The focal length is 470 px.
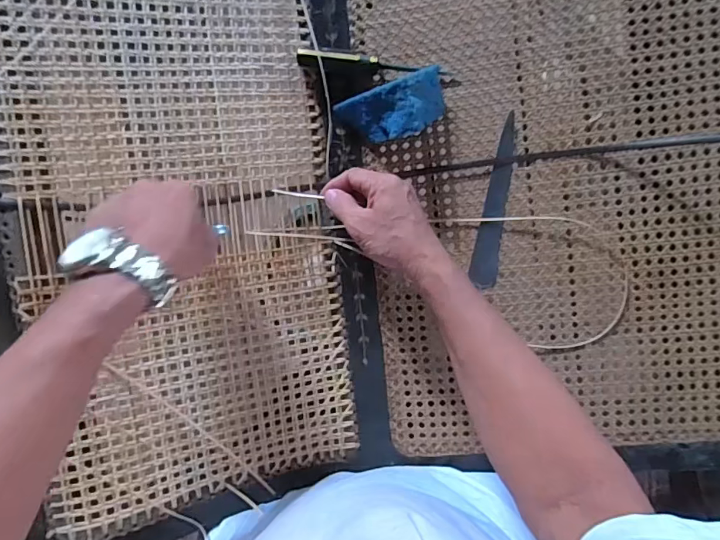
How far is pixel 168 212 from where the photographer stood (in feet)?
1.233

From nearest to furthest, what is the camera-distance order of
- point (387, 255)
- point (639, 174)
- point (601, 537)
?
point (601, 537)
point (387, 255)
point (639, 174)

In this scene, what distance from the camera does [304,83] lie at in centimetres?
51.1

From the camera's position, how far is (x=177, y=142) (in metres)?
0.475

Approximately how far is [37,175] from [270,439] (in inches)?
13.83

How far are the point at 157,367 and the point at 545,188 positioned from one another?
439 mm

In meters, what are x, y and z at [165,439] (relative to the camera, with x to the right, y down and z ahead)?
(-0.198, 0.172, 0.489)

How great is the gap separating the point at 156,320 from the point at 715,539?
47.2 cm

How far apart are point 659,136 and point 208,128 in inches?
18.09

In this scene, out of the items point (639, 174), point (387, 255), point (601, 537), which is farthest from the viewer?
point (639, 174)

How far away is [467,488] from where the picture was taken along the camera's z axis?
1.520 feet

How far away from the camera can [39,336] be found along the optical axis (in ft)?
0.968

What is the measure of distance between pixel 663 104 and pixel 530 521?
1.353 feet

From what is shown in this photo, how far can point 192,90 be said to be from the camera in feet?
1.565

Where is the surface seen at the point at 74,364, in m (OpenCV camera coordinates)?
(-0.178, 0.059, 0.300)

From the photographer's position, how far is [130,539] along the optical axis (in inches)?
18.76

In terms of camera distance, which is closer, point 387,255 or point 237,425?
point 387,255

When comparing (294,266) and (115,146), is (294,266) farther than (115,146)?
Yes

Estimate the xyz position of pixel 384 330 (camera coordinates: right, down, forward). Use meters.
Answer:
(0.027, 0.069, 0.535)

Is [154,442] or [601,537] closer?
[601,537]

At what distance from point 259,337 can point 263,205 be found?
0.143 meters

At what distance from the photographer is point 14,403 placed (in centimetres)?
27.8

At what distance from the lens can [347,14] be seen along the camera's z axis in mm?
502
